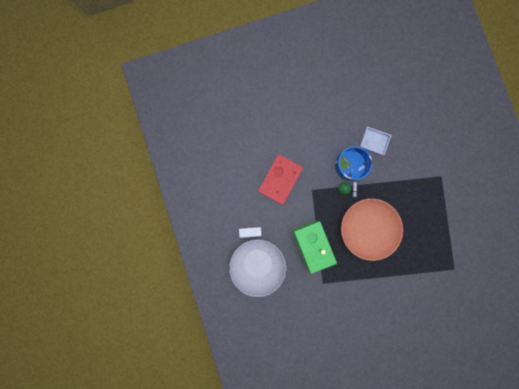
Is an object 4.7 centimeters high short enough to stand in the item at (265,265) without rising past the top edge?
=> Yes.
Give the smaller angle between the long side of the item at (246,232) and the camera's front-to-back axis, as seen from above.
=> Roughly 89°.
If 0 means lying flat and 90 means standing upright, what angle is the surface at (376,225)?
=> Roughly 1°.
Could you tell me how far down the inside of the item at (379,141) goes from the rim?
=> Roughly 1.5 centimeters.
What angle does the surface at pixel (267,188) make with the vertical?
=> Roughly 90°.
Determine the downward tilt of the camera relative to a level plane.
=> Roughly 87°.
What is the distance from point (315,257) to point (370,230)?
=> Roughly 21.0 centimeters.
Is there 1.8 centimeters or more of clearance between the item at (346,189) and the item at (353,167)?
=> No.
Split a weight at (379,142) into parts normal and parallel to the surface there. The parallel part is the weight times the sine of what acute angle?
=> Roughly 0°.
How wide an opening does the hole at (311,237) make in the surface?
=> Roughly 3.3 centimeters.
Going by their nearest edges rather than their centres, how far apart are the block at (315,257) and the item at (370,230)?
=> Roughly 4.9 centimeters.
